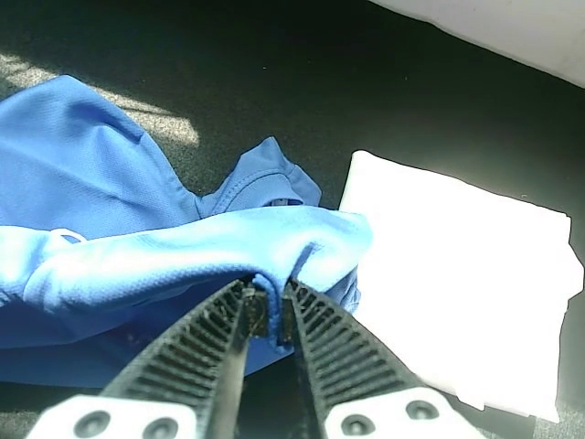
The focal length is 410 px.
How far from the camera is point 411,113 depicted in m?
0.34

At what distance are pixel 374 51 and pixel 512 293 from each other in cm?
22.1

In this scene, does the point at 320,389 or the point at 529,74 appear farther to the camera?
the point at 529,74

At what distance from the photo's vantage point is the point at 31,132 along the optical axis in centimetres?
25.9

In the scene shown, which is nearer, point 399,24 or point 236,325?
point 236,325

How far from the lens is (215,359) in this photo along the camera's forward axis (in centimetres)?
9.6

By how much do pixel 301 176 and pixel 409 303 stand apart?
0.364 feet

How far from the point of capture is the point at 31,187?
0.25 meters

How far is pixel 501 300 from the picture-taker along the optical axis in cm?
27.7

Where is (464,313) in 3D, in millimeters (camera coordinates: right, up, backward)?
(113, -64, -269)

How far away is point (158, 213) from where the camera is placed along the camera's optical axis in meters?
0.25

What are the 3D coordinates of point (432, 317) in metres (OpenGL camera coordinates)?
(0.091, -0.065, -0.262)

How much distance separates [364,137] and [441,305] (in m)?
0.14

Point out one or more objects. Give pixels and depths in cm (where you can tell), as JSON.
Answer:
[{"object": "folded white shirt", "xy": [456, 266], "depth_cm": 28.1}, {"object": "blue shirt", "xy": [137, 266]}]

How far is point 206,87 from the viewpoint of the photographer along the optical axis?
1.016 feet

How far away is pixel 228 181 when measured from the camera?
0.27 meters

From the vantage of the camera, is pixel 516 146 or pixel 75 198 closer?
pixel 75 198
